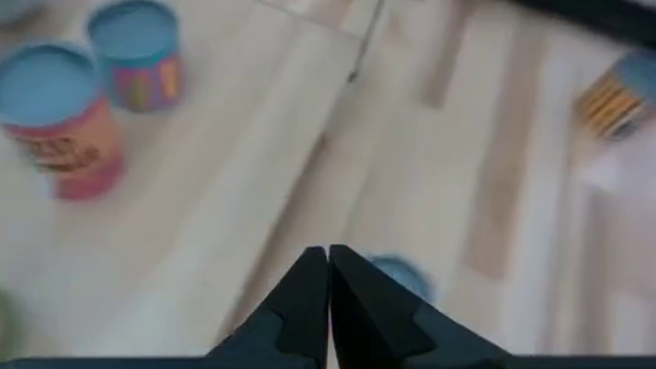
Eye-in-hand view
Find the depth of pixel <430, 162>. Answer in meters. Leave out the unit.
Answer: 0.433
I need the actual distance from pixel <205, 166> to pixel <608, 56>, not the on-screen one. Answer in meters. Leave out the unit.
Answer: 0.498
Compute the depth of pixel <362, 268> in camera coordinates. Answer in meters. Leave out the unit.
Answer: 0.092
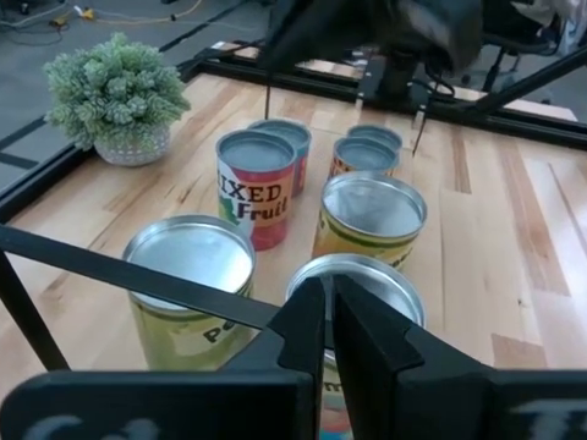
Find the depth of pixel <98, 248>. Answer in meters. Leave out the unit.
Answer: 0.393
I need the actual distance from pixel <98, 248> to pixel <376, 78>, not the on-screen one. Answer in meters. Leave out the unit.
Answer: 0.583
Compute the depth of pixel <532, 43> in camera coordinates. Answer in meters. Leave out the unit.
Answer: 2.243
